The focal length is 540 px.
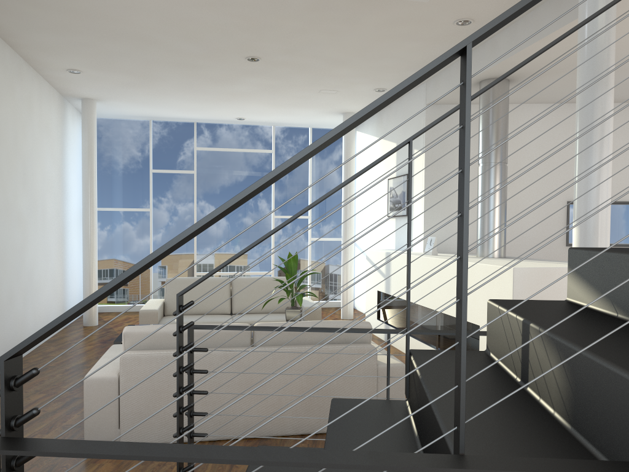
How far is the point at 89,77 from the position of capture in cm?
490

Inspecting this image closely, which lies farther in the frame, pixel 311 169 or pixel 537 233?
pixel 311 169

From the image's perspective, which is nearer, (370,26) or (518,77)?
(370,26)

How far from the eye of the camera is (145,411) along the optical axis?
2.61m

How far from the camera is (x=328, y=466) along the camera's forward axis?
2.58 ft

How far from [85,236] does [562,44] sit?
188 inches

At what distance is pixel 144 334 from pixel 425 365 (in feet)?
5.29

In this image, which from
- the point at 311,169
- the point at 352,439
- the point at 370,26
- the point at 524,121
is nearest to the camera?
the point at 352,439

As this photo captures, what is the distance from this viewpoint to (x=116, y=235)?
6826 mm

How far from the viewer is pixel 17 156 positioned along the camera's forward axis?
4262mm

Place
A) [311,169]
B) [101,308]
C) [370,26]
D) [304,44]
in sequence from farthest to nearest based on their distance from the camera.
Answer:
[311,169], [101,308], [304,44], [370,26]

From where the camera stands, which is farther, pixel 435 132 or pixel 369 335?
pixel 435 132

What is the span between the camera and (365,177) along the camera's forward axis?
6.81 meters

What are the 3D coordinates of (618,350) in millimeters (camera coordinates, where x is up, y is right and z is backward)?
(-182, 553, -989)

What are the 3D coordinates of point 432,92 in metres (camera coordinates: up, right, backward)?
(1.40, 1.05, -4.84)

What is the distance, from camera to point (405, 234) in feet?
17.9

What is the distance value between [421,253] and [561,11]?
2274mm

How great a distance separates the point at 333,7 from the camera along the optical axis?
3.33 meters

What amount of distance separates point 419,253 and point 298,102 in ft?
7.19

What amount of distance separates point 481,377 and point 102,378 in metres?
1.88

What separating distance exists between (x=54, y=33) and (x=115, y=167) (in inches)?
122

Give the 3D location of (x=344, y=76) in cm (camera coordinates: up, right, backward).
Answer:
(154, 27, -482)

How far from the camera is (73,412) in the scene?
3.09 m
